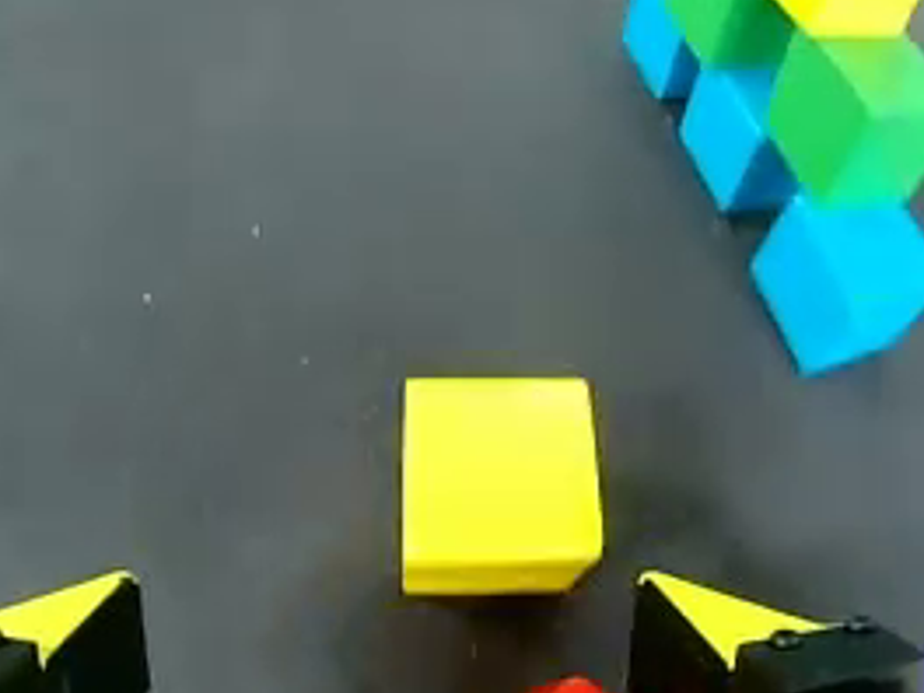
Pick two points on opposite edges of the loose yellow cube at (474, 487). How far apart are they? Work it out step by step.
True size ≈ 3.0 cm
Edges: (402, 489), (598, 485)
Apparent size = √((598 − 402)² + (489 − 485)²) = 196 px
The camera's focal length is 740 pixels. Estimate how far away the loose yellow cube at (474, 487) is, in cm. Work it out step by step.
Depth = focal length × true size / apparent size = 740 × 3.0 / 196 = 11.3 cm
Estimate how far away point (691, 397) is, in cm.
14.8
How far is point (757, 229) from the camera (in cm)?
17.2
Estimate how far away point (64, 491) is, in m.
0.138
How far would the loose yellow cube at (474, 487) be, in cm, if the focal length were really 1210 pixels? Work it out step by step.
Depth = focal length × true size / apparent size = 1210 × 3.0 / 196 = 18.5 cm
